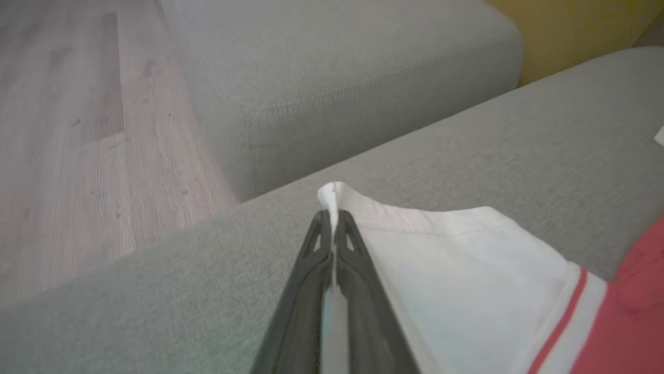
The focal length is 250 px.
Estimate the true distance between the point at (x=204, y=164) and the point at (x=68, y=205). I need it in m. Answer: 0.342m
Which of the point at (x=495, y=245) and the point at (x=204, y=164) is at the front, depth-wise? Answer: The point at (x=495, y=245)
Could you figure out which of the point at (x=320, y=87) and the point at (x=68, y=205) is farther away? Answer: The point at (x=68, y=205)
Depth check: is the point at (x=477, y=213) in front of the point at (x=299, y=88) from the camera's point of view? Return a boolean. Answer: True
How far is the point at (x=477, y=213) from the point at (x=299, y=88)? I need it in m. Answer: 0.242m
Compute the depth of the point at (x=548, y=114) in camera coordinates. I need it in m. Answer: 0.228m
